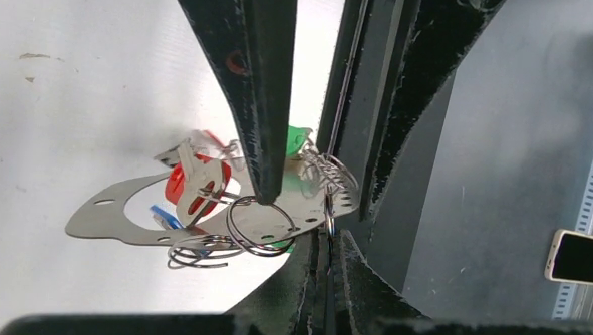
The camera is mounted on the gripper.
Input: Estimate how far point (53, 92) lies from point (481, 17) in the physical scene. I need it in mm.
Output: 325 millimetres
Input: Judge whether point (127, 257) lies more than 200 millimetres away from the camera. (Y/N)
Output: Y
Input: Which one's further back, point (481, 17) or point (53, 92)?
Output: point (53, 92)
